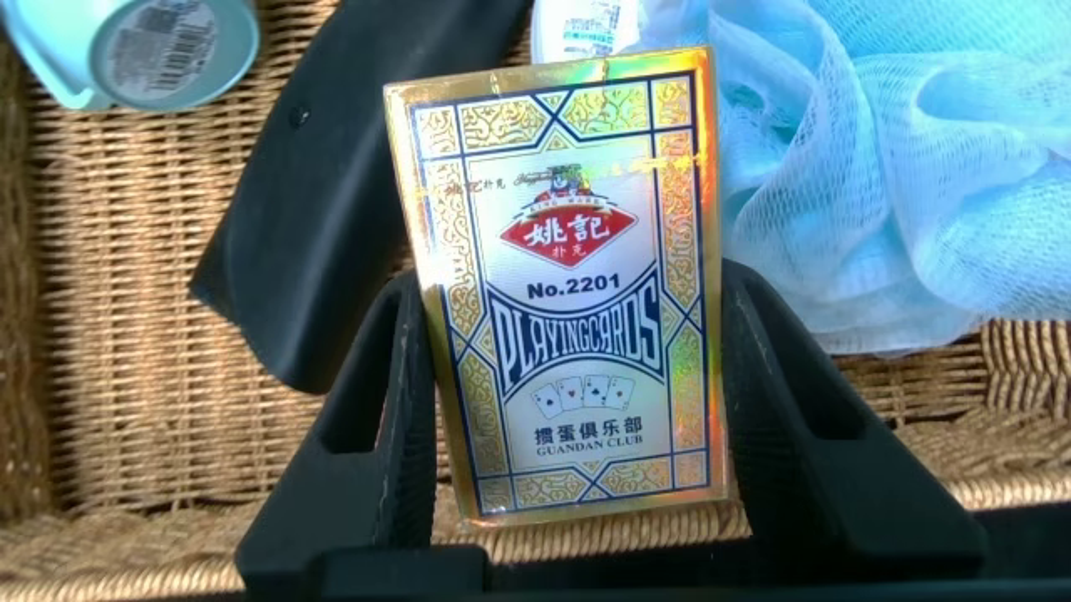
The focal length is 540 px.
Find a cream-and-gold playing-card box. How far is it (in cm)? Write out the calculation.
Pixel: (561, 285)
Edge pixels: (545, 64), (598, 514)
Span in the image = √((598 − 545)² + (514 − 64)²) = 453 px
Real span ≈ 9.0 cm
Distance from the camera = focal length × real span ÷ span in the image = 540 × 9.0 ÷ 453 = 10.7 cm
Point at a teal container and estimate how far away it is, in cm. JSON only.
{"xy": [159, 51], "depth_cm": 18.1}
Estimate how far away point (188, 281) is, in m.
0.22
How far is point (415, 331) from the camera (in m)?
0.10
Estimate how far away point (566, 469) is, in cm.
11.1
